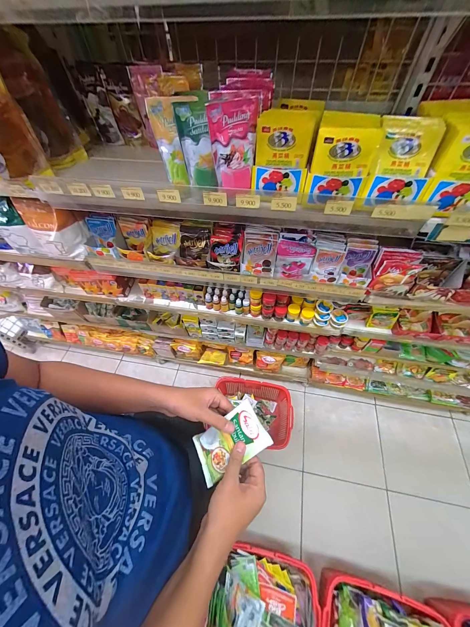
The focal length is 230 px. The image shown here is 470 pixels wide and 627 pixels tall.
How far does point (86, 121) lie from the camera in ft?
2.555

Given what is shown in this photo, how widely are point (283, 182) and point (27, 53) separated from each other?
66.8cm

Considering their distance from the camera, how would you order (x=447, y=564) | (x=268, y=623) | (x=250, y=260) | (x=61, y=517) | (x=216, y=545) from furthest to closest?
(x=447, y=564) → (x=268, y=623) → (x=250, y=260) → (x=216, y=545) → (x=61, y=517)

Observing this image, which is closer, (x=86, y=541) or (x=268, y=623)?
(x=86, y=541)

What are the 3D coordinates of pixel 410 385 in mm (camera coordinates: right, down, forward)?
(890, 365, 1163)

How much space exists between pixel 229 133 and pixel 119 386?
48.7cm

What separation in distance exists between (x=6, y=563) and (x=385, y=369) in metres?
1.291

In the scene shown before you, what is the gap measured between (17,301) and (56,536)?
1.587 metres

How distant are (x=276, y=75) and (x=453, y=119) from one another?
484 millimetres

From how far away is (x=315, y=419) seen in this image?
137.6 centimetres

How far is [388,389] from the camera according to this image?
124.4 cm

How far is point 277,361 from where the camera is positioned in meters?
1.238

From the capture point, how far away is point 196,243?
2.306 ft

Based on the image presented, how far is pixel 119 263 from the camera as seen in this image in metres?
0.764

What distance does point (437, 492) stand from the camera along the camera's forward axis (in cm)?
115.5

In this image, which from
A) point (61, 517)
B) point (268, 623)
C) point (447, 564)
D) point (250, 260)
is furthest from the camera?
point (447, 564)

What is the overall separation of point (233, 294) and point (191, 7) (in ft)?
2.182

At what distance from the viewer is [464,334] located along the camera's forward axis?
2.605ft

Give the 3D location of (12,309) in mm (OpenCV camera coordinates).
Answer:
(-1282, -20, 1323)

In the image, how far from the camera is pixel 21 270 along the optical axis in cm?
97.1

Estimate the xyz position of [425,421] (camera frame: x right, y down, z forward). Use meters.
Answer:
(1.180, 0.670, 1.417)

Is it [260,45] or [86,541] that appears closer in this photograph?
[86,541]

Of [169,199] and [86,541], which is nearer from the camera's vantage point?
[86,541]
